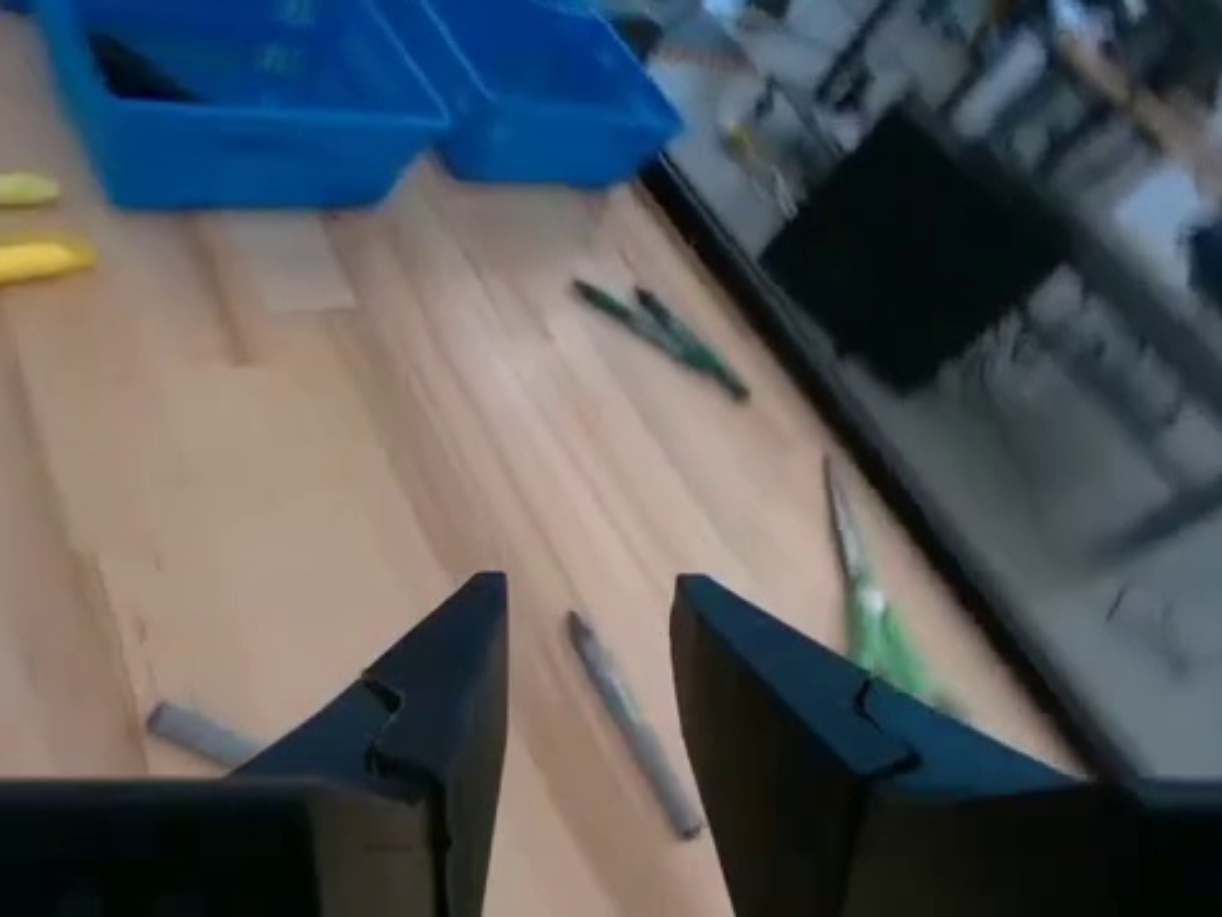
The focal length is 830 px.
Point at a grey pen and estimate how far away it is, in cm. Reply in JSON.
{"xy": [637, 729], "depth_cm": 29.3}
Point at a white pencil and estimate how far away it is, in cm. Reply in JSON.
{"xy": [8, 189], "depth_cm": 30.1}
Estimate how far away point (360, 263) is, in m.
0.375
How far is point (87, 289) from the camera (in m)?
0.300
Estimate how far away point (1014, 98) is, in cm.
245.1
